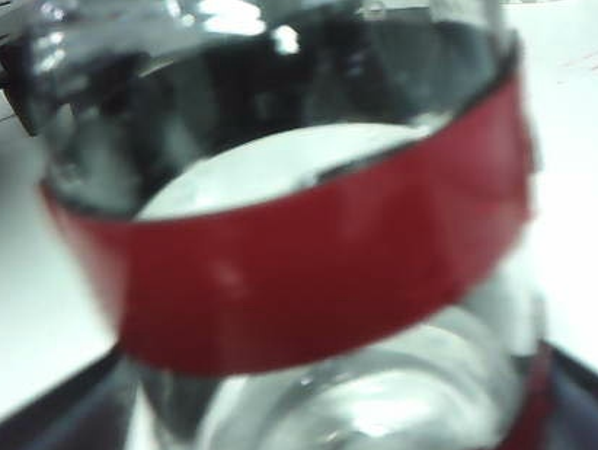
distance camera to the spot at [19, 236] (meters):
0.277
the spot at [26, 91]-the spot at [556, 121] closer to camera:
spot at [556, 121]
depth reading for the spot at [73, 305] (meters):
0.228
